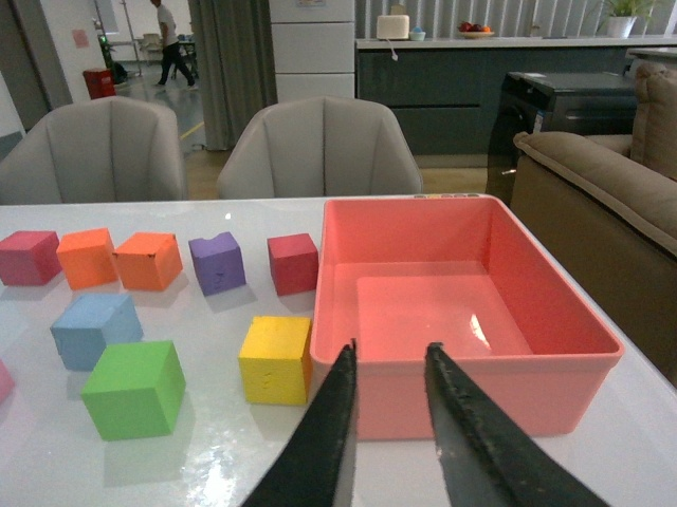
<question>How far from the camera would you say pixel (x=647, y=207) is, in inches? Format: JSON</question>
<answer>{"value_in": 40.8}</answer>
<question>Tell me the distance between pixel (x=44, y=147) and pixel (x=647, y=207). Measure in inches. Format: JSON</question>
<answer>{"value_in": 58.6}</answer>
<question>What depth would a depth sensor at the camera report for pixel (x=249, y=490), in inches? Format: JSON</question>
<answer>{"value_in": 13.5}</answer>
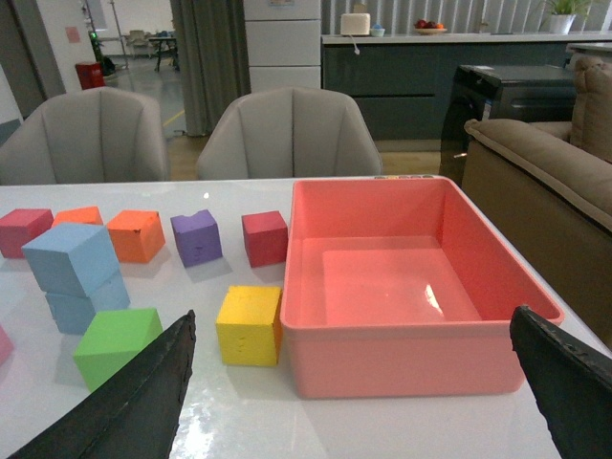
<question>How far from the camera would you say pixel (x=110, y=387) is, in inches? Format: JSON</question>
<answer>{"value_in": 2.9}</answer>
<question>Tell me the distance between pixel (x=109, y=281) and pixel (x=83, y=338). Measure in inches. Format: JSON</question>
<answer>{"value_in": 4.0}</answer>
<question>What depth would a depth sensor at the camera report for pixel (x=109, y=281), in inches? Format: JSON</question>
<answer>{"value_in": 18.0}</answer>
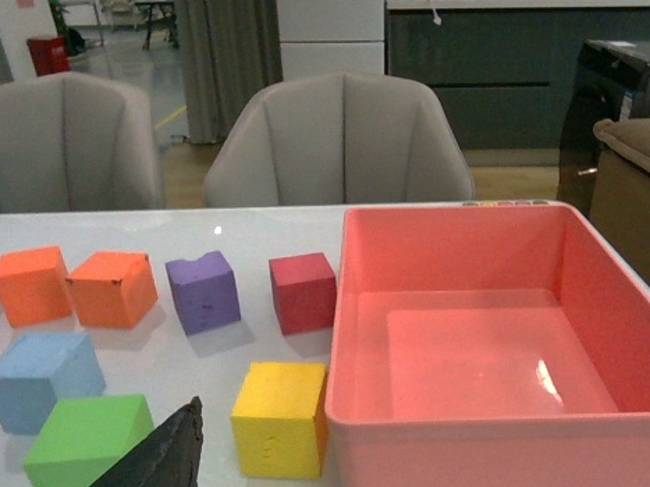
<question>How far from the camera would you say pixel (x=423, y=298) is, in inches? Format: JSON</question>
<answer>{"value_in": 24.5}</answer>
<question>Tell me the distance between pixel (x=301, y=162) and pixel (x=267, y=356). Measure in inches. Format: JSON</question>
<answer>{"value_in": 24.0}</answer>
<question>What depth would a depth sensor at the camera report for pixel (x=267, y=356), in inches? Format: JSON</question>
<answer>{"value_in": 21.6}</answer>
